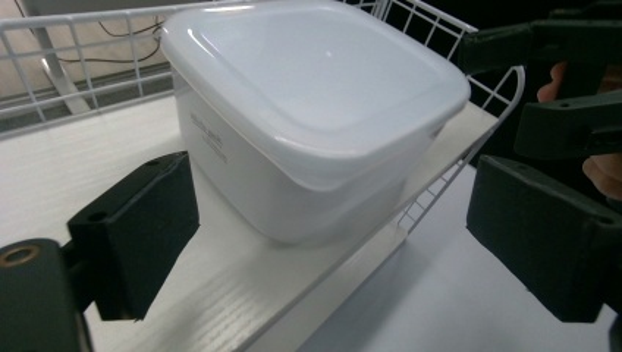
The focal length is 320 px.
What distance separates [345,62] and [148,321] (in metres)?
0.136

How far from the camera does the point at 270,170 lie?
0.405ft

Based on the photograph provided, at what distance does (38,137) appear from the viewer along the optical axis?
0.161m

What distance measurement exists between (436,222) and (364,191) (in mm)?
336

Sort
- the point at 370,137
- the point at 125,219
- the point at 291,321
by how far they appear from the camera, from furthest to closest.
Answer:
the point at 291,321
the point at 370,137
the point at 125,219

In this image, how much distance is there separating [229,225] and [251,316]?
0.141 ft

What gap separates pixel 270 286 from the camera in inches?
5.22

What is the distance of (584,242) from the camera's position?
0.064 meters

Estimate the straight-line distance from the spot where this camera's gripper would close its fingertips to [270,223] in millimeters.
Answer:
44

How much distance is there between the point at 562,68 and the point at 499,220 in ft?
0.528

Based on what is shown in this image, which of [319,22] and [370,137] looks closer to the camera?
[370,137]

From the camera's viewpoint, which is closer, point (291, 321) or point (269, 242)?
point (269, 242)

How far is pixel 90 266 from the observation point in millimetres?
64

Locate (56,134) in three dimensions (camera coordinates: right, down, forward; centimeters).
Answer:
(-13.3, -2.2, 16.5)

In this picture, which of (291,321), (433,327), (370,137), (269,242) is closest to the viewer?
(370,137)

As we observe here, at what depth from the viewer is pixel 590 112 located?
0.376 feet

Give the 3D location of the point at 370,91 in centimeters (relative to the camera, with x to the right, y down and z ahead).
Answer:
(2.6, -3.7, 14.0)

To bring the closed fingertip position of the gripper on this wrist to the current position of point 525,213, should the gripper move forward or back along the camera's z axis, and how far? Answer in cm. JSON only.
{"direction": "back", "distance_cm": 3.4}

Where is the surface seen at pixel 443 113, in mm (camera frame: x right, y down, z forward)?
(57, -27, 137)

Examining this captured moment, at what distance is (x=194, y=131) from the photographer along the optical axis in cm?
15.9

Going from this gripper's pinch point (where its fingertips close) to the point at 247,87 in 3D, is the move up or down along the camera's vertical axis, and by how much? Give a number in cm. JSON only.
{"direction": "up", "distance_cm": 3.5}

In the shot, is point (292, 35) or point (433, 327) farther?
point (433, 327)

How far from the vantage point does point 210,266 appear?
133mm

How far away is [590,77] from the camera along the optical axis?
178 mm

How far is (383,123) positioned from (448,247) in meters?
0.364

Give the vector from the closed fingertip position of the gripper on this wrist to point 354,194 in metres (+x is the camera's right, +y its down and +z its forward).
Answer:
(0.011, 0.007, 0.040)

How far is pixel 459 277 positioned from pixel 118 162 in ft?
1.295
